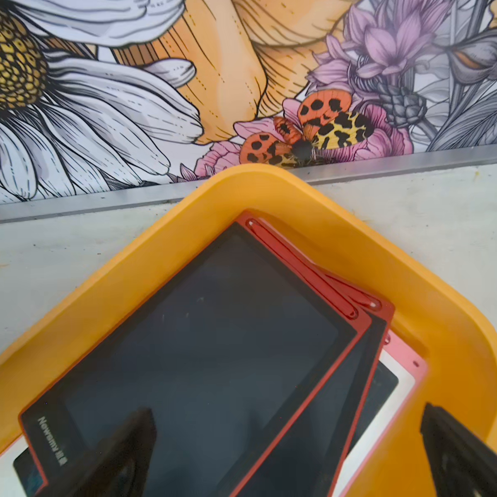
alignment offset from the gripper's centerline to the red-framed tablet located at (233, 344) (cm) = left 5, then down 7
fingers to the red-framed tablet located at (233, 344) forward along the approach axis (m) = 0.11
